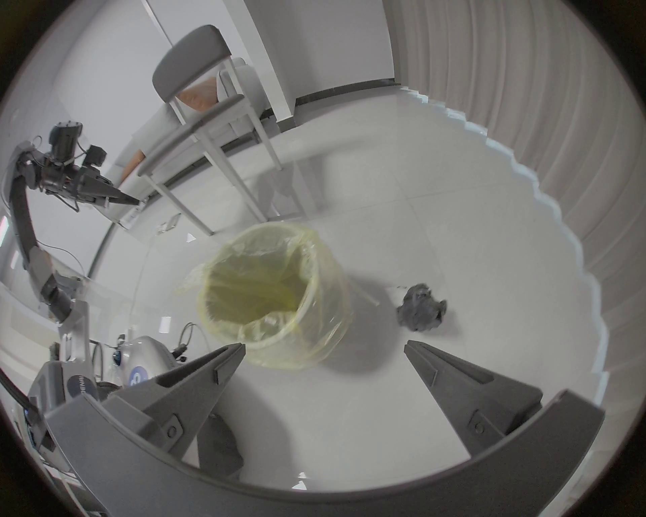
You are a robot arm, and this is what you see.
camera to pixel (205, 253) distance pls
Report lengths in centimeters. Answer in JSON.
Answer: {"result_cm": 70.8}
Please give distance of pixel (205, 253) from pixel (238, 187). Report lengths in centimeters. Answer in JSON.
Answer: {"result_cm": 37.3}
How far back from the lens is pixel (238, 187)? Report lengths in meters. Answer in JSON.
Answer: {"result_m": 0.534}
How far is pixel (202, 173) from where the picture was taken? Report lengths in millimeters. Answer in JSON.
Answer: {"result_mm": 1266}
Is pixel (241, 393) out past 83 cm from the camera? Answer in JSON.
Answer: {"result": false}
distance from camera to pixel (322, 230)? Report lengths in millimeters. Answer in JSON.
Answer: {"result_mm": 587}
